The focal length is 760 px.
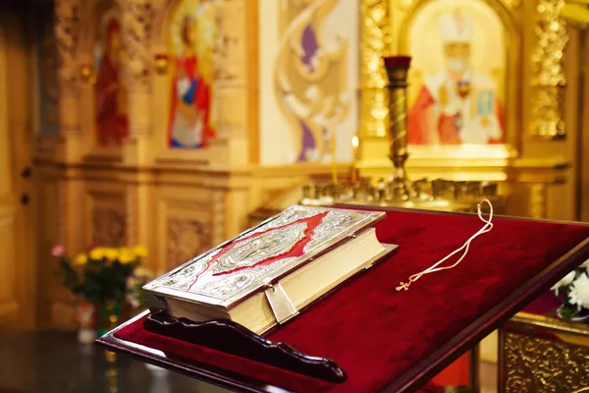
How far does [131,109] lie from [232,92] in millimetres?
1029

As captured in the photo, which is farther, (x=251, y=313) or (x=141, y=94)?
(x=141, y=94)

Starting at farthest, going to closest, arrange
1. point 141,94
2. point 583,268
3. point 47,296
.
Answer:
point 47,296
point 141,94
point 583,268

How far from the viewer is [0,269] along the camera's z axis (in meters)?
6.10

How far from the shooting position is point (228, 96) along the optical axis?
165 inches

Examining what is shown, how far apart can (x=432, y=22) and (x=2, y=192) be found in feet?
12.0

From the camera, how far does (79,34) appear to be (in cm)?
559

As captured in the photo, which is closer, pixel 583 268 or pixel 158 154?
pixel 583 268

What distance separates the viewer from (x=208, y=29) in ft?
14.9

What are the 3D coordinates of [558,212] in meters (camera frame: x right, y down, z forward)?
(1.46, 0.09, 4.21)

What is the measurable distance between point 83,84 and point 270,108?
192 centimetres

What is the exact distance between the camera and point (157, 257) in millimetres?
4871

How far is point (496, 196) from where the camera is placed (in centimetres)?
328

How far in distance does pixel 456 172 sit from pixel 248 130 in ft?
4.06

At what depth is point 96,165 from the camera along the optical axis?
535 cm

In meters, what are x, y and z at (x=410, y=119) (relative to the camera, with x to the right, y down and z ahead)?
(0.71, -0.47, 4.62)

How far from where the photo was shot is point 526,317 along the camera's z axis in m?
1.85

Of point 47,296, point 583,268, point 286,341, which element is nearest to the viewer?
point 286,341

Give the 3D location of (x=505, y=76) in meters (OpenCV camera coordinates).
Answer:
(1.21, -0.69, 4.36)

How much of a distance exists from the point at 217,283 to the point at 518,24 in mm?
3635

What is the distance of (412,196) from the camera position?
8.63 feet

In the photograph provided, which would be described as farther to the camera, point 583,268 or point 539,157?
point 539,157

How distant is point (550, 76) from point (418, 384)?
11.8ft
